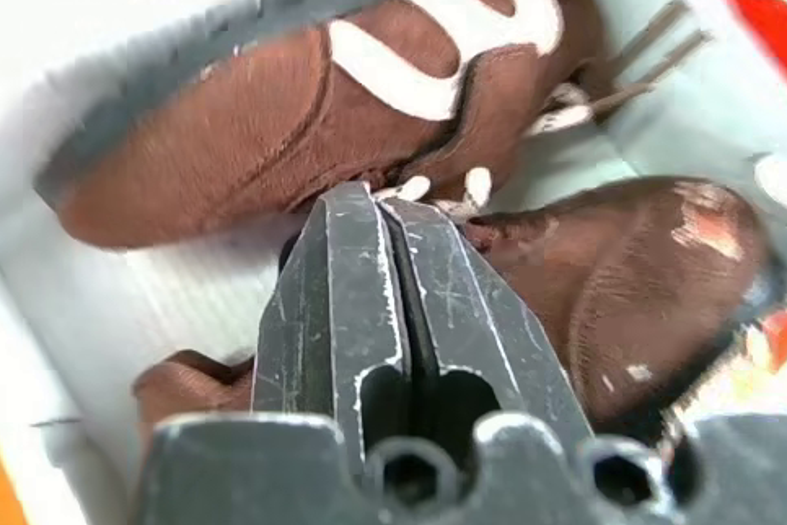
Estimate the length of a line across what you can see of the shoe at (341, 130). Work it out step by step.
Actual size: about 15.1 cm
Edges: (80, 239), (602, 22)
Apparent size = sqrt((602 - 80)^2 + (239 - 22)^2) = 565 px
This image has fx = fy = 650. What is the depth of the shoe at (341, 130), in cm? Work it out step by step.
Depth = focal length * actual size / apparent size = 650 * 15.1 / 565 = 17.4 cm
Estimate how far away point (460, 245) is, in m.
0.078
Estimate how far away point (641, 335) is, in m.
0.132
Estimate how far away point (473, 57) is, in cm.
16.1
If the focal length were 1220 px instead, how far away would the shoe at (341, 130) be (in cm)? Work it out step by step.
Depth = focal length * actual size / apparent size = 1220 * 15.1 / 565 = 32.6 cm
